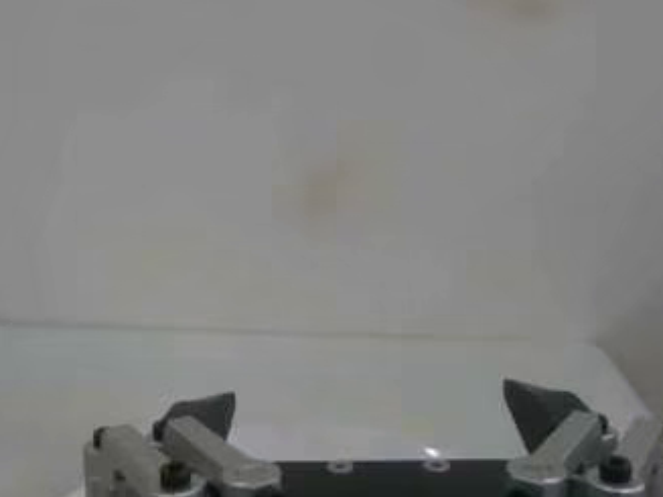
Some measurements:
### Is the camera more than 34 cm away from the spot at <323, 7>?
yes

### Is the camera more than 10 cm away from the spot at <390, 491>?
yes

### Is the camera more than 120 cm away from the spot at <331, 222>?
no

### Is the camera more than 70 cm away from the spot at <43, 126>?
no

